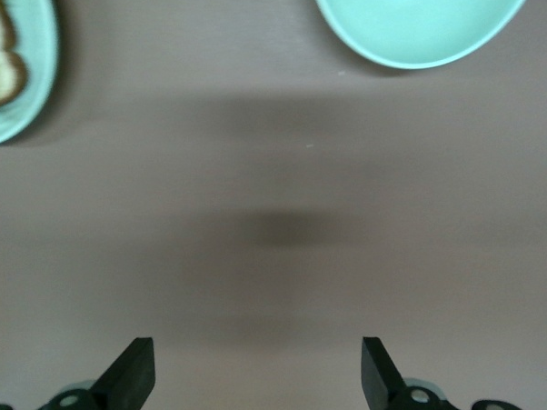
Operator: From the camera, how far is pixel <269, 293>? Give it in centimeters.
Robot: 34.7cm
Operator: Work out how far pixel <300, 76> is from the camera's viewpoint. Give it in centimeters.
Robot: 27.5cm
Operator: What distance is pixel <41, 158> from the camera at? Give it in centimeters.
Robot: 30.8cm
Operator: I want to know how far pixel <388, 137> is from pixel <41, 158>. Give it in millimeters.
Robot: 297mm
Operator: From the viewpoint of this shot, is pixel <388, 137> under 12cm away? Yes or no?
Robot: no
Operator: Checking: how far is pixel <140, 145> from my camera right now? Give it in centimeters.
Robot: 30.0cm
